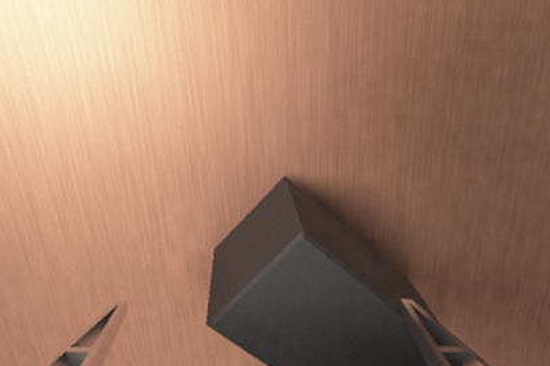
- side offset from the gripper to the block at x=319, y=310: right by 2.1 cm
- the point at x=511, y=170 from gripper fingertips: 13.9 cm
